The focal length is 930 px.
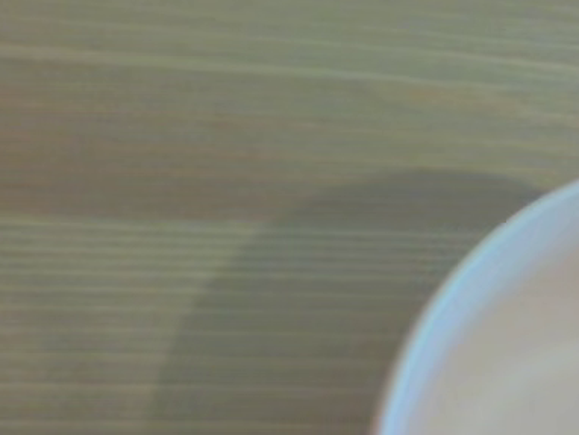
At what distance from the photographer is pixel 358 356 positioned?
200 millimetres

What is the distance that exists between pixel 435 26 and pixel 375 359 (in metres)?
0.084

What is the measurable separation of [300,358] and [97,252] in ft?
0.159

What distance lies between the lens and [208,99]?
212mm

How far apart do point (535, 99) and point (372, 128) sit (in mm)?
43

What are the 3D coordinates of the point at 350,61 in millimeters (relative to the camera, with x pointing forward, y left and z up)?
(221, -15, 37)

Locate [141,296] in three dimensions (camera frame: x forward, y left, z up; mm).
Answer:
(196, 31, -17)

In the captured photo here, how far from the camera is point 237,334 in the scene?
0.197 meters

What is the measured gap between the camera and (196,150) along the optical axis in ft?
0.683

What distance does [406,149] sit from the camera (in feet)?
0.712

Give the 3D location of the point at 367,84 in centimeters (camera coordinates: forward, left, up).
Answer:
(22.0, -1.9, 3.2)

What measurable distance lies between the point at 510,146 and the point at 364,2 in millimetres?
50

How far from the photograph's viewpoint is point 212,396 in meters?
0.193

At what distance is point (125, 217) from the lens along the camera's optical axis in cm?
20.1

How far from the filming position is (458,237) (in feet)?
0.698

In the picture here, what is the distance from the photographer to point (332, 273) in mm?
205

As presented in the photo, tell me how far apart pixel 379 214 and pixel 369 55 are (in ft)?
0.132

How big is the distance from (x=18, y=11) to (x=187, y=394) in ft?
0.308
